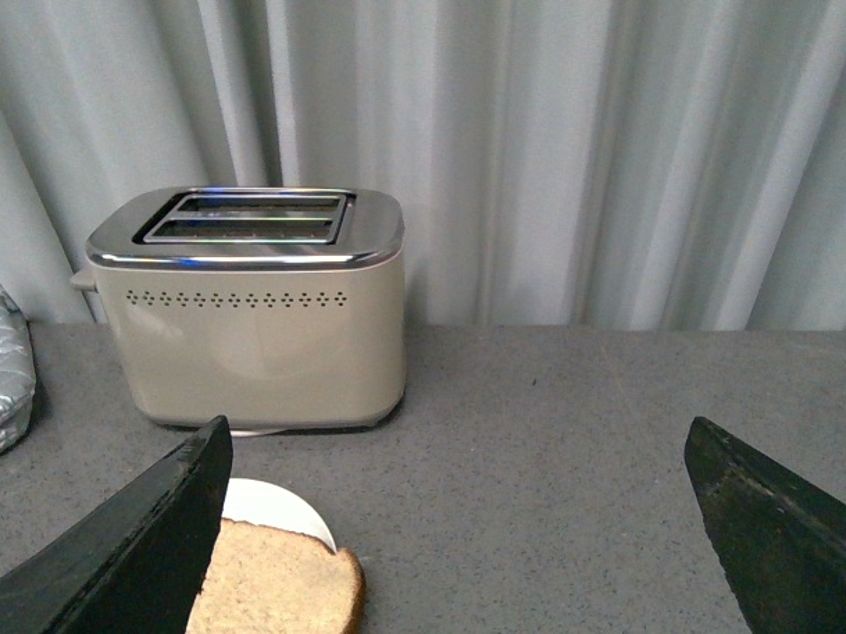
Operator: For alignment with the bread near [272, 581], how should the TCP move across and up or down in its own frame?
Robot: You'd move 9.2 cm to the left and 26.1 cm down.
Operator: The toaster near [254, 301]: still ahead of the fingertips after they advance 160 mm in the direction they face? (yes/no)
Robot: yes
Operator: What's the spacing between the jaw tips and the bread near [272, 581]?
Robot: Roughly 31.1 cm.
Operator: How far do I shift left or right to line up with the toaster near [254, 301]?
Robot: About 12.0 cm to the left.
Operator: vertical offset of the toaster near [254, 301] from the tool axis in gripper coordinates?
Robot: Shift 13.5 cm down.
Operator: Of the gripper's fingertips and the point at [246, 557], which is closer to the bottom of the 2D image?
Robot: The point at [246, 557] is nearer the bottom of the 2D image than the gripper's fingertips.
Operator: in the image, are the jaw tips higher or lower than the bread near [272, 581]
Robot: In the image, the jaw tips appear higher than the bread near [272, 581].
